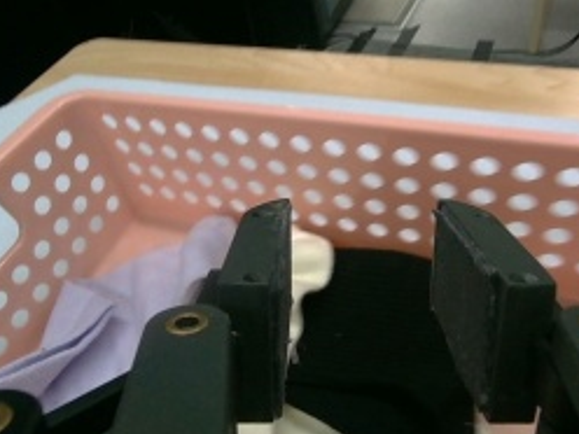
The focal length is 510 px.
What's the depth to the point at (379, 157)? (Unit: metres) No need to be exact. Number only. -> 0.20
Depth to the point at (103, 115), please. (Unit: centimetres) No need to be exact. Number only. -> 25
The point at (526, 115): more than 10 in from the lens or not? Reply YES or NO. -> YES
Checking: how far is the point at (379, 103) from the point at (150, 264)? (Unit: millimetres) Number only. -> 181
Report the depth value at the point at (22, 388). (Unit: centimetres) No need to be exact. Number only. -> 21
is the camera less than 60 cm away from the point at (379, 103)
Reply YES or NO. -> YES
